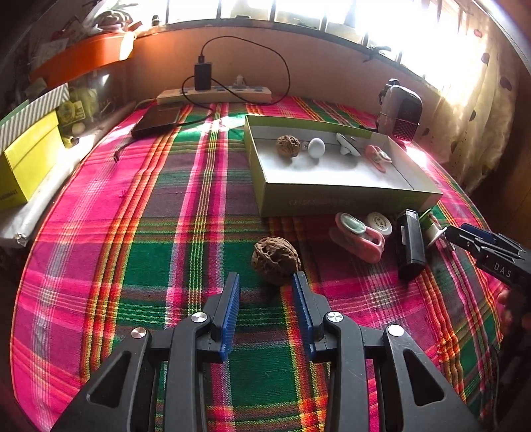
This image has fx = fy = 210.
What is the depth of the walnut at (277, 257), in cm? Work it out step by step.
Physical size ≈ 2.6 cm
Edges: (260, 275), (291, 244)
Apparent size = √((291 − 260)² + (275 − 244)²) = 44 px
Depth = focal length × physical size ÷ apparent size = 210 × 2.6 ÷ 44 = 12.4 cm
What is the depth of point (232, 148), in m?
0.241
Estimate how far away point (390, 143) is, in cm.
27.7
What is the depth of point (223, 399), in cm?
8.2
